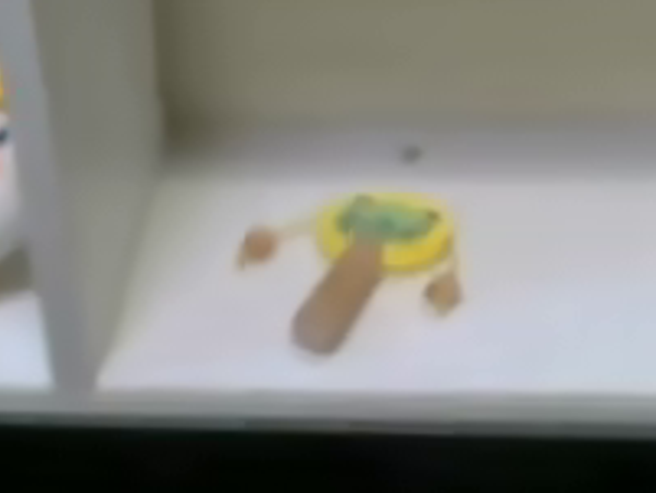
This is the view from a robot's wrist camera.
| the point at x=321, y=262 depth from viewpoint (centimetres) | 40.3 |
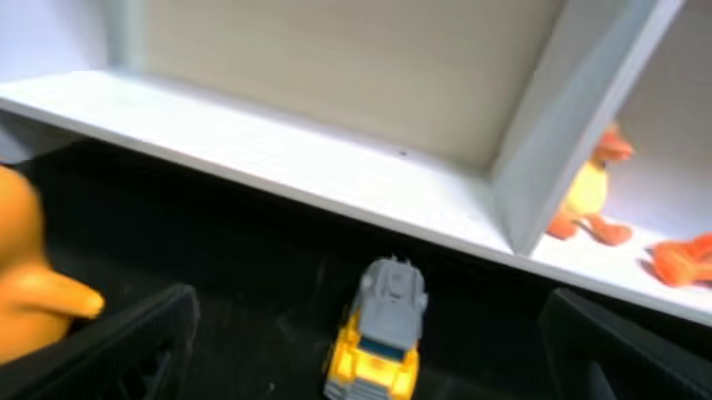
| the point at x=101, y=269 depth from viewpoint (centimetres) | 30.9 |
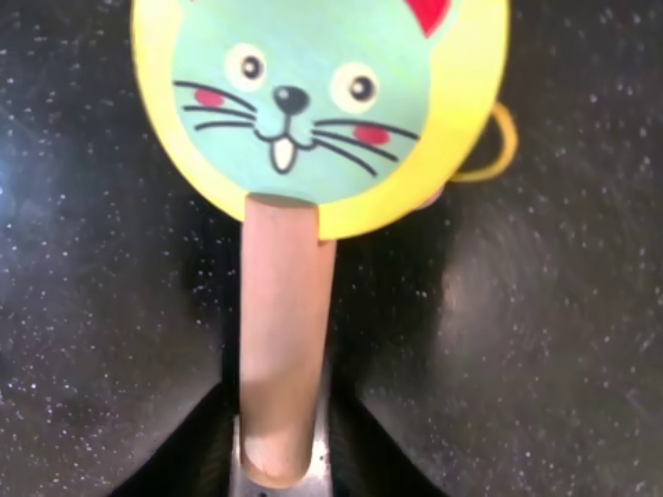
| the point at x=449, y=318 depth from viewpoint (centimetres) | 8.8 |
